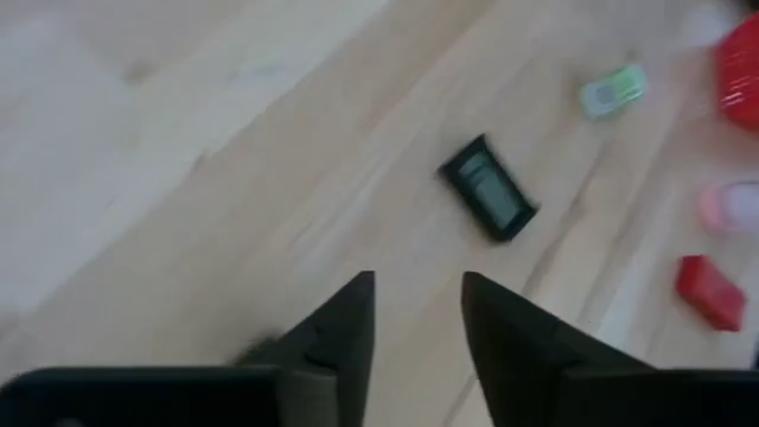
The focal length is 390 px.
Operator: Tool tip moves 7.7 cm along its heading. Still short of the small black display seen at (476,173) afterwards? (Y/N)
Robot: Y
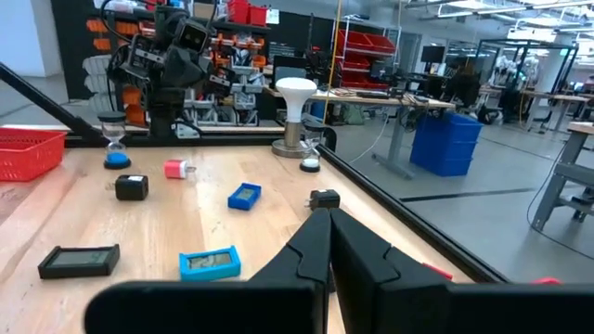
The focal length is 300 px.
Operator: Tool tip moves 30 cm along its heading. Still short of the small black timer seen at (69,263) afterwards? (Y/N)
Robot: N
